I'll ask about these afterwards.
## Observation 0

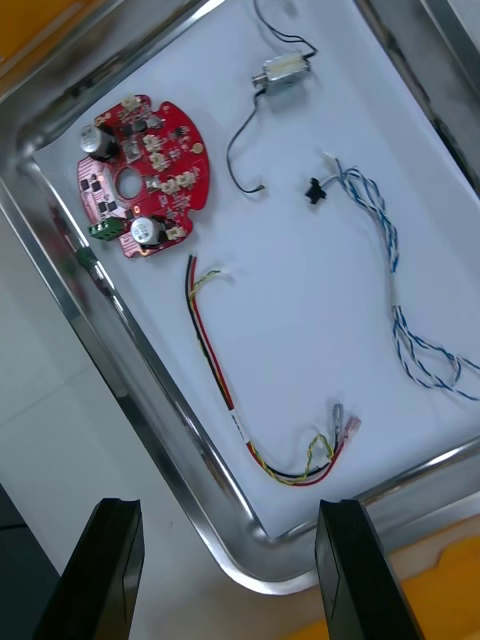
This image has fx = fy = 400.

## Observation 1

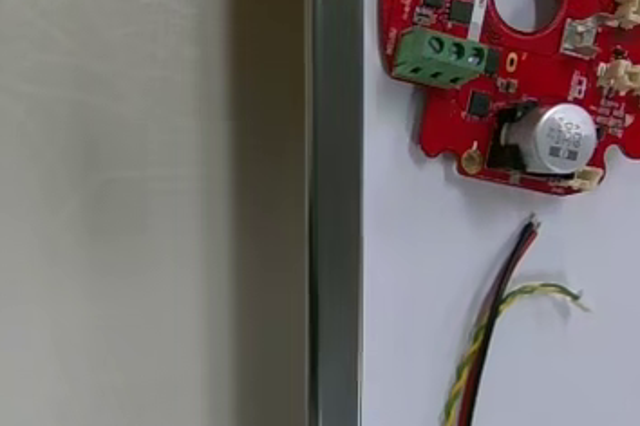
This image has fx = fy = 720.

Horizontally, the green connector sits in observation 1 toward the right.
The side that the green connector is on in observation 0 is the left.
